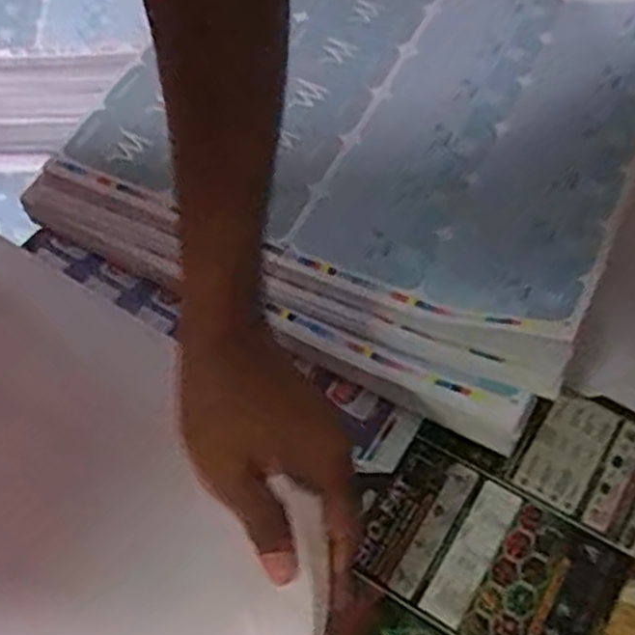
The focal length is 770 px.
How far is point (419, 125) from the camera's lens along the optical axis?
1.992 ft

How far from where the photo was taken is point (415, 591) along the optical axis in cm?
44.7

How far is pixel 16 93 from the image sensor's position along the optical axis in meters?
1.214

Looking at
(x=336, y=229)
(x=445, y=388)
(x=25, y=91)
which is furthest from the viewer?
(x=25, y=91)

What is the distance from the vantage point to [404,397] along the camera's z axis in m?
0.499

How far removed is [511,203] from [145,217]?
10.54 inches

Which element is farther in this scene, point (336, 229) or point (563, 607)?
point (336, 229)

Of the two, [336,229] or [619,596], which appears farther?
[336,229]

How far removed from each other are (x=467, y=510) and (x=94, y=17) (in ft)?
3.386

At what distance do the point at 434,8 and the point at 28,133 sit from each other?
0.813 metres

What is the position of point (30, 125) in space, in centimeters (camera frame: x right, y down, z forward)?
(-46.8, -31.2, 123.7)

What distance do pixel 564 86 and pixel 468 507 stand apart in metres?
0.341

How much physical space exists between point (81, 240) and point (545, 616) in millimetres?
408

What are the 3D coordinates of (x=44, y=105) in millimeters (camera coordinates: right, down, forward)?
(-432, -335, 1205)

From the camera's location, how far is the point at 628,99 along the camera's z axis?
609 mm

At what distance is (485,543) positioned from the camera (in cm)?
46.2

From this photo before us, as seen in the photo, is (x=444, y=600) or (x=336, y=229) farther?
(x=336, y=229)

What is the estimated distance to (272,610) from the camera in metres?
0.414

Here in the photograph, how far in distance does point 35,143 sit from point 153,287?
0.815m

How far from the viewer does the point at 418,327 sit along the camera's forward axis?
502mm

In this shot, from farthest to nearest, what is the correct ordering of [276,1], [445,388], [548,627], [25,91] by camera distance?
[25,91], [445,388], [548,627], [276,1]

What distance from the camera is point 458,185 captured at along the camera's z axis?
57.7 centimetres

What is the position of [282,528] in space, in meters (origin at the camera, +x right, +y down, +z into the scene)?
(-0.017, 0.101, 0.367)
